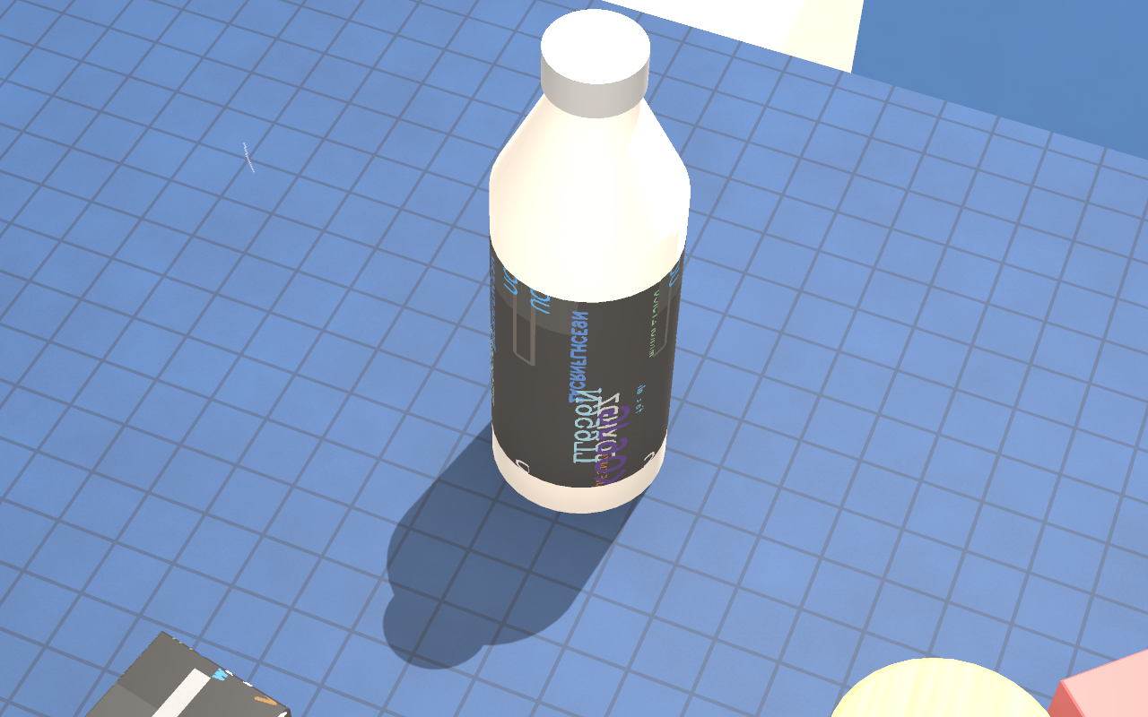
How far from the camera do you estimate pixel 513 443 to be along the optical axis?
26.38 inches

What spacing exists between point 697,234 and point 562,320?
0.169 metres

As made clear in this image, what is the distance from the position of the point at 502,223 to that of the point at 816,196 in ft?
0.713

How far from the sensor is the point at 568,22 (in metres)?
0.567

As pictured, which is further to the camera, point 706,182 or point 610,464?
point 706,182

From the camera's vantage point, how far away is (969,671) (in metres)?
0.536

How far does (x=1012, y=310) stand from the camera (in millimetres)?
745

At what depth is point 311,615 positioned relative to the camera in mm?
657

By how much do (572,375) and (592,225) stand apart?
6.4 centimetres

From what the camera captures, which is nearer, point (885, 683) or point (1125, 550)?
point (885, 683)

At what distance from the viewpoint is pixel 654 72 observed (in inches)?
32.26

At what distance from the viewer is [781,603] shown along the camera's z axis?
0.664m

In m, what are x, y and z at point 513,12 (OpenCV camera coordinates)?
(-0.025, -0.142, 0.840)

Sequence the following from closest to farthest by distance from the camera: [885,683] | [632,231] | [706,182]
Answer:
1. [885,683]
2. [632,231]
3. [706,182]

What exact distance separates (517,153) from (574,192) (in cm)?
2.3

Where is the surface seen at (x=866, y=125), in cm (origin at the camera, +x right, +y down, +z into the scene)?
(11.5, -9.2, 80.3)

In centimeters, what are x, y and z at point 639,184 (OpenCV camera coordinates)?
(1.8, -4.9, 58.0)

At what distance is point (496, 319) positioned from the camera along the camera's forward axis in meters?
0.635

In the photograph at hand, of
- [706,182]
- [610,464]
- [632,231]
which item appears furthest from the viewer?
[706,182]

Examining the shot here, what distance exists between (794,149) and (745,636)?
0.222 meters

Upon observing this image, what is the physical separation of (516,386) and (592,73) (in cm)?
12.7

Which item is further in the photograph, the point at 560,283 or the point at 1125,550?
the point at 1125,550

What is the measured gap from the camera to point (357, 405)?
0.711 meters
